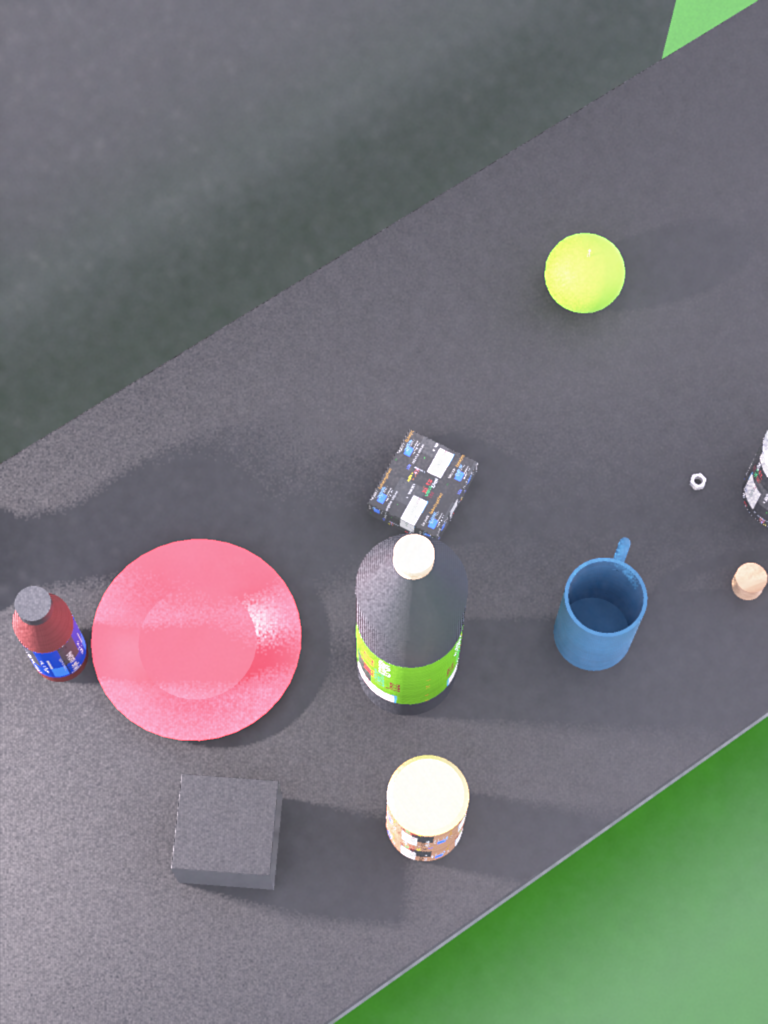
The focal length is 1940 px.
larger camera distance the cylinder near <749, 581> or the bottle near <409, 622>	cylinder
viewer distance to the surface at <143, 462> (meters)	1.80
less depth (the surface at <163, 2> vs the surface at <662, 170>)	surface at <163, 2>
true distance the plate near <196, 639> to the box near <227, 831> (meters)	0.20
